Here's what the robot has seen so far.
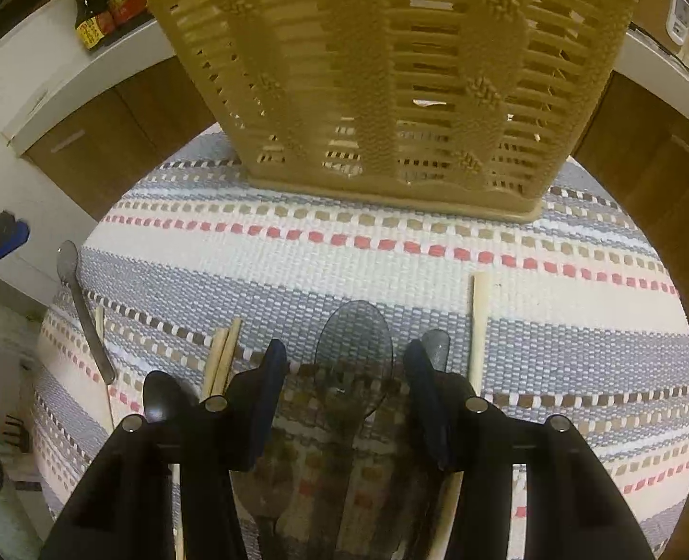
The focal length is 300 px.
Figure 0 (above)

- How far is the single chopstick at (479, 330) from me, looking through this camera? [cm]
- ~12.4cm
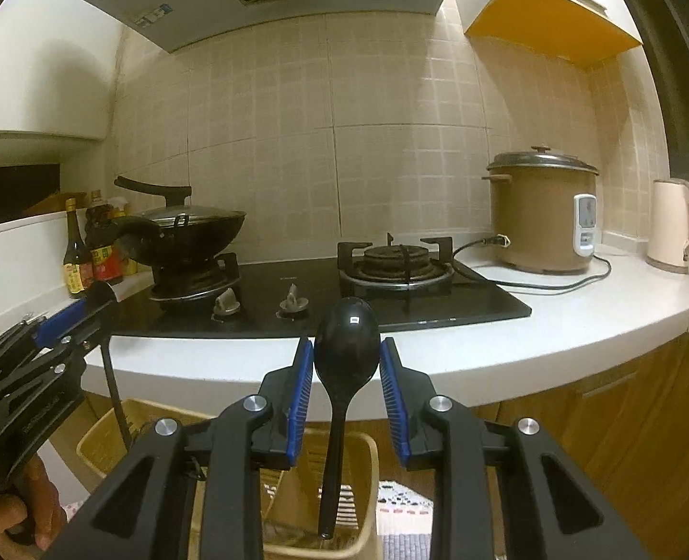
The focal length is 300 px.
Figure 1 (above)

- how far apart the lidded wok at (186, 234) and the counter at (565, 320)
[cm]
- ~57.7cm
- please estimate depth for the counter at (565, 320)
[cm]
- ~29.4cm
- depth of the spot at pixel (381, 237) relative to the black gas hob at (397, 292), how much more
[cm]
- ~35.7cm
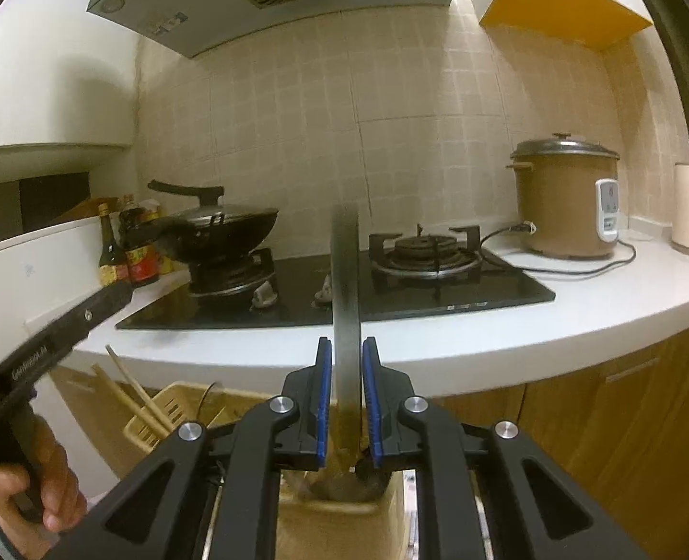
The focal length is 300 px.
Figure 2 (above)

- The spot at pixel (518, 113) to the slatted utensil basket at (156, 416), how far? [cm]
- ~100.6cm
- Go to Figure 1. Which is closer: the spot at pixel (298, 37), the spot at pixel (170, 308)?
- The spot at pixel (170, 308)
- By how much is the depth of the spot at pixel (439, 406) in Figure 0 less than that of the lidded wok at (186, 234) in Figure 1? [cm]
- 35.9cm
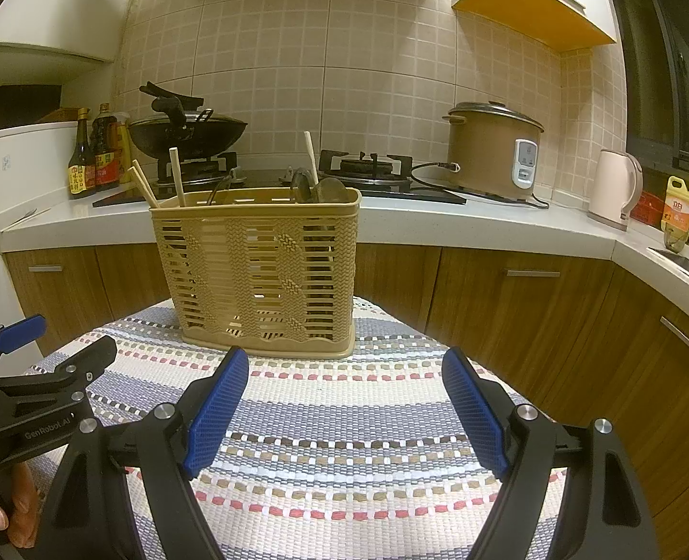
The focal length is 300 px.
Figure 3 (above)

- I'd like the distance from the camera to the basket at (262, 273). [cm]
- ~23.0cm
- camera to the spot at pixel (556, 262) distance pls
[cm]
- ~45.9cm
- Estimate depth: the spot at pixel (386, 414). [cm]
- ~21.1cm
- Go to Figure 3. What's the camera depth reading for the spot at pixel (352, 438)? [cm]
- ~19.1cm
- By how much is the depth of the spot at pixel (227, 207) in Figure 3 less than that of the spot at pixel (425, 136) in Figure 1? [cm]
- 52.0cm
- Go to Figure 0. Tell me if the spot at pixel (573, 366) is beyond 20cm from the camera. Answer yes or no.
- No
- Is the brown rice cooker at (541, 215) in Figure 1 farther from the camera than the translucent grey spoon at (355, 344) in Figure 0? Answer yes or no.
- Yes
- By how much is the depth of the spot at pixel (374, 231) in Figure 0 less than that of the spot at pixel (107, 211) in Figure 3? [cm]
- 21.3cm
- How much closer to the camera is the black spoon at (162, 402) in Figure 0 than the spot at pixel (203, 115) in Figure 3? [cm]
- 34.2cm
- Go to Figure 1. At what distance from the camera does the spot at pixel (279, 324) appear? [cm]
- ~35.7cm
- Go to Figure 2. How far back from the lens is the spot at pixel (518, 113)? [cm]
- ~65.7cm
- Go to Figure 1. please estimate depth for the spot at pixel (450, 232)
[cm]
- ~79.4cm
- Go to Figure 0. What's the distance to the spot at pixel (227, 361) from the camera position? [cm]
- ~13.4cm
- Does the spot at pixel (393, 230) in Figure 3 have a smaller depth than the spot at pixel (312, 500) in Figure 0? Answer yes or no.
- No
